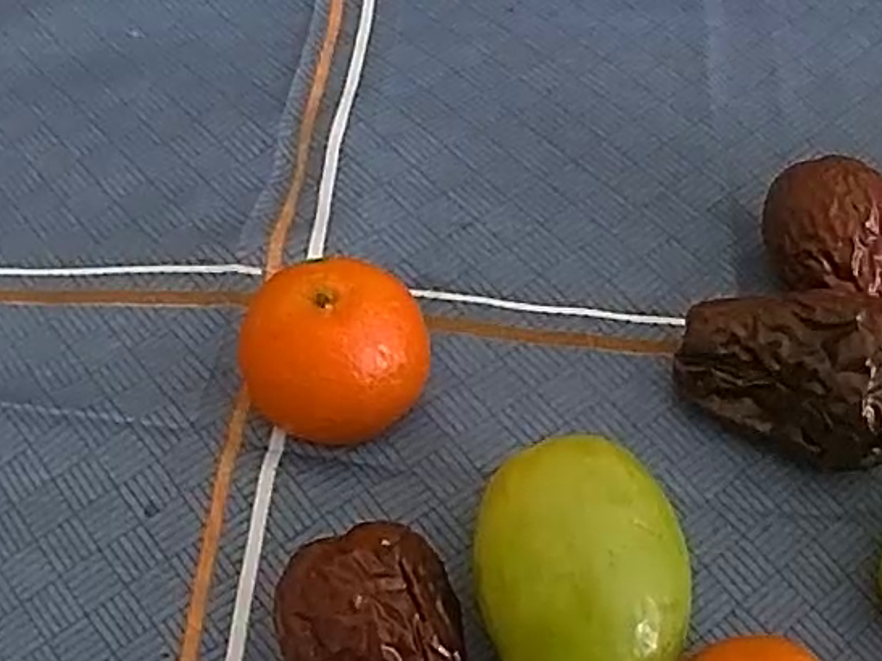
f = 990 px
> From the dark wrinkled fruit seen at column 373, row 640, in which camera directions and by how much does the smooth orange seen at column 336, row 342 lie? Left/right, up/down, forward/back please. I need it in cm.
0.6 left, 5.4 up, 2.3 forward
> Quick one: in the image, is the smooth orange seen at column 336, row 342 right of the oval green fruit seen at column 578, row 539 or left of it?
left
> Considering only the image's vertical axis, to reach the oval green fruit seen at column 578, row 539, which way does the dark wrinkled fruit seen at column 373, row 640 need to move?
up
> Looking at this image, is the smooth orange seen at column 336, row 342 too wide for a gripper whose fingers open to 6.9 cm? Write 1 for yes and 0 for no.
0
